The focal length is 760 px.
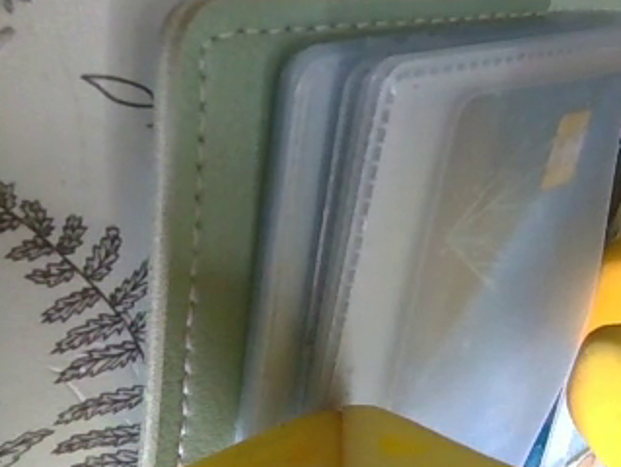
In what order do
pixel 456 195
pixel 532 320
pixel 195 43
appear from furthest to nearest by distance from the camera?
pixel 532 320, pixel 456 195, pixel 195 43

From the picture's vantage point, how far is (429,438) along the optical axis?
0.272 feet

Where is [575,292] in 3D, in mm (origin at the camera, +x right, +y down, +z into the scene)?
(44, 10, 125)

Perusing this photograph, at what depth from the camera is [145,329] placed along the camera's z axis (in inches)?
3.34

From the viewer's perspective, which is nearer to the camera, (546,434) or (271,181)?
(271,181)

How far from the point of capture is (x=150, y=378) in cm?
8.6

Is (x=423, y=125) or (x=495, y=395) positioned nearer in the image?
(x=423, y=125)

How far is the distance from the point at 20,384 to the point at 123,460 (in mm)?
19

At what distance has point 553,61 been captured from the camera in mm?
92

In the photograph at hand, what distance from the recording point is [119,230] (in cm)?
7.7

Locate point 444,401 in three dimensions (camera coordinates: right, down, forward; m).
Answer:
(0.019, 0.024, 0.112)

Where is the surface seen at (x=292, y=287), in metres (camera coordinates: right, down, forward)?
(-0.002, 0.006, 0.085)

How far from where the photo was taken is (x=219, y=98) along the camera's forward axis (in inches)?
2.85

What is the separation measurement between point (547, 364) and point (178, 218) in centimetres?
8.0

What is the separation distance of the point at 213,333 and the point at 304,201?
18 mm

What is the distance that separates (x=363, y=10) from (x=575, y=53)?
0.107 feet

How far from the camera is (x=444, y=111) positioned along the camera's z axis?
8.2 cm

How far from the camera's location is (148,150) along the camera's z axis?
75 mm

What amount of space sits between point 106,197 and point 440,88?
36 mm

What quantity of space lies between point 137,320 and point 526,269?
5.7 centimetres

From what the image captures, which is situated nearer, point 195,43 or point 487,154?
point 195,43

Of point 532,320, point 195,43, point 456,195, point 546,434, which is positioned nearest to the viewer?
point 195,43

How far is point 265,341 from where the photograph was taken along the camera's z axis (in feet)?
0.285
